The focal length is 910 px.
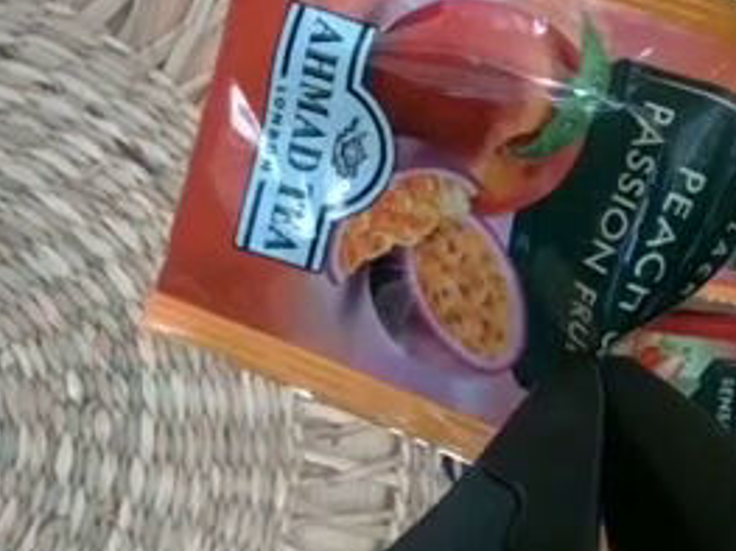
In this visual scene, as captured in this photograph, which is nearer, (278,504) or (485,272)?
(485,272)

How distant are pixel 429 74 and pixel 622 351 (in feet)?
0.12

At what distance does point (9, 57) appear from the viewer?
26.3 centimetres

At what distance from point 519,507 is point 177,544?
22.7cm

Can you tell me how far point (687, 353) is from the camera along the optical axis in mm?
289

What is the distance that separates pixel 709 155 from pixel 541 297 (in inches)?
0.95

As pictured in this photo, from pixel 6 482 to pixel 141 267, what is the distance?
66 millimetres

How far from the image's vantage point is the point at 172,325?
0.12 metres

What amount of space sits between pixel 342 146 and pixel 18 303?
7.17 inches

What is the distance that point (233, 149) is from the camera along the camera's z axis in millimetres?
111

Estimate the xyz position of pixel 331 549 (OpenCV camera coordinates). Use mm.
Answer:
(-10, 86, 298)

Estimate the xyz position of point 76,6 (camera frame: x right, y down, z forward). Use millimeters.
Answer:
(-81, -77, 271)

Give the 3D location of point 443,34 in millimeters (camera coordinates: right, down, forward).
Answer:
(9, -27, 100)

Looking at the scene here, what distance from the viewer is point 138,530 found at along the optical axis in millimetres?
274

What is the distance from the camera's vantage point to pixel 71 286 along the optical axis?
26.8cm

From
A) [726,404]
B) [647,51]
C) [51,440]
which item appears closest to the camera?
[647,51]

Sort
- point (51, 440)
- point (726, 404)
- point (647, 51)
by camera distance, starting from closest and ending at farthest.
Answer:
point (647, 51), point (51, 440), point (726, 404)

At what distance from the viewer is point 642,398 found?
88 millimetres

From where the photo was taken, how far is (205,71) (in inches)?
11.24

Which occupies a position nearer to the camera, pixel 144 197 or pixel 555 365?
pixel 555 365

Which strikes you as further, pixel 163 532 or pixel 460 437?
pixel 163 532

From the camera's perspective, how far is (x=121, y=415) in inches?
10.74
